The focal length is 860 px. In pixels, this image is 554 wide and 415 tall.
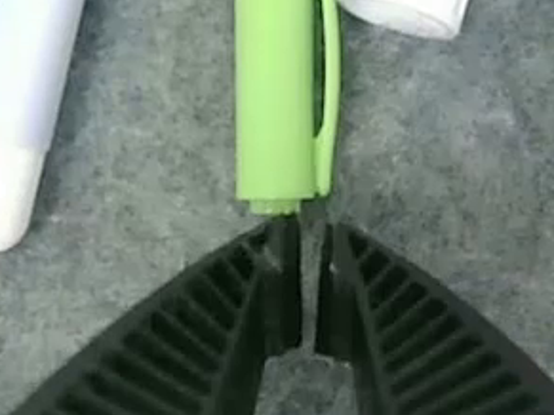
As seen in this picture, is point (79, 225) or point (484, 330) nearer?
point (484, 330)

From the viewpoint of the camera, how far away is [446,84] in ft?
0.450

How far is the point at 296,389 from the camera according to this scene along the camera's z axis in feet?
0.448

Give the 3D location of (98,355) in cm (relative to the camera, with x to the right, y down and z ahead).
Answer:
(-2.0, 1.6, 10.1)

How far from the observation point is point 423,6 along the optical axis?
0.393 feet

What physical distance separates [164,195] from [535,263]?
0.199 feet

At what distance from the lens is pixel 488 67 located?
0.137 meters

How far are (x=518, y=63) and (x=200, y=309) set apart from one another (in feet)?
0.219

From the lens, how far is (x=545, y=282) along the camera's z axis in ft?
0.455

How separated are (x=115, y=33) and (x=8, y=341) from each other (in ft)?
0.160

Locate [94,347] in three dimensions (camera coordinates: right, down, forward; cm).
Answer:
(-2.0, 1.5, 10.2)

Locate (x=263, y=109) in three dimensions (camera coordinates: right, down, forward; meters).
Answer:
(-0.002, -0.014, 0.127)

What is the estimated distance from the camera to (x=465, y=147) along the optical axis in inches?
5.41

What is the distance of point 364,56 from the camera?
0.448 feet

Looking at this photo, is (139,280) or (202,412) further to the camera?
(139,280)

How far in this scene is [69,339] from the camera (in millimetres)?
138

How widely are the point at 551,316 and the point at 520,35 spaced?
0.047 meters

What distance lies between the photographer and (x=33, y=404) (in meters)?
0.093

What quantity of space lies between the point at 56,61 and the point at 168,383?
55 millimetres

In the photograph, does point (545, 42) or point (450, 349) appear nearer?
point (450, 349)
